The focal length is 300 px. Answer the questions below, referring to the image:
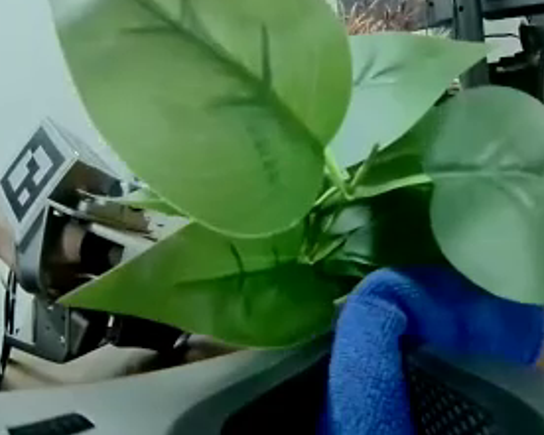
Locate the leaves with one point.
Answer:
[318,150]

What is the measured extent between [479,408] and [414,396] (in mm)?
30

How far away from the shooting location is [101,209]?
0.20 metres

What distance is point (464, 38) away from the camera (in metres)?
0.39

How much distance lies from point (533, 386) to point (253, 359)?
78 mm

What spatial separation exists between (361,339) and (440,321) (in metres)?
0.03

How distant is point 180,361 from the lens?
0.758 ft

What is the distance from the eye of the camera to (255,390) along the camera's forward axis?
2.81 inches

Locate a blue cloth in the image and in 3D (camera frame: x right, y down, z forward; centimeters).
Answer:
[383, 396], at (2.9, 5.4, 7.7)

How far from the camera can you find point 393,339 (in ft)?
0.29

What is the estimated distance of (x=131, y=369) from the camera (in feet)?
0.78

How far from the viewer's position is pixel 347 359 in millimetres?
86

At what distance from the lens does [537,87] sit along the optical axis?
93.7cm

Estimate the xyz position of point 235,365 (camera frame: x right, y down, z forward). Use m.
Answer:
(-0.012, 0.042, 0.086)

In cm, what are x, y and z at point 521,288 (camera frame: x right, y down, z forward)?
(8.2, 2.7, 7.7)
